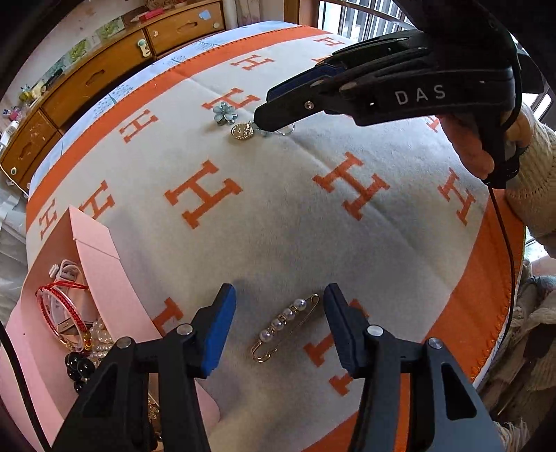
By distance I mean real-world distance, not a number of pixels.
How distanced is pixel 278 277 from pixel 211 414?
9.8 centimetres

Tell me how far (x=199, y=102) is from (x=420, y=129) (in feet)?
0.811

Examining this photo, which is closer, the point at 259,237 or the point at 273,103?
the point at 273,103

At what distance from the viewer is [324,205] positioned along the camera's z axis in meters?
0.145

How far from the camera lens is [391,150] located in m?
0.163

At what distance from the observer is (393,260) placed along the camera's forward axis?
131mm

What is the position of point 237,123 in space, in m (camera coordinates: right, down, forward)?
(-0.036, -0.103, 0.175)

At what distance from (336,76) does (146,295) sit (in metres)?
0.173

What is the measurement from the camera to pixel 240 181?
153 millimetres

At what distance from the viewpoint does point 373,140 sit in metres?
0.166

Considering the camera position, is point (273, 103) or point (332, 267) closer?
point (273, 103)

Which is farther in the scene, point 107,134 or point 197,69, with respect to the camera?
point 197,69

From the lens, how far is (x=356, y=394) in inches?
4.04

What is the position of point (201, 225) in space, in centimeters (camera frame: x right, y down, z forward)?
(-5.2, -0.8, 14.2)

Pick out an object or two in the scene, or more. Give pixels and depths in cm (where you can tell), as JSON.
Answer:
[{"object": "pink box", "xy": [104, 264], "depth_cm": 10.8}, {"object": "blanket", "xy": [278, 226], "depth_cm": 14.0}, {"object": "red cord bracelet", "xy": [57, 306]}]

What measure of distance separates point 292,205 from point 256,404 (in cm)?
13.5

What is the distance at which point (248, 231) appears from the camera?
5.51 inches

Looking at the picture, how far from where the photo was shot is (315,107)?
9.9 cm
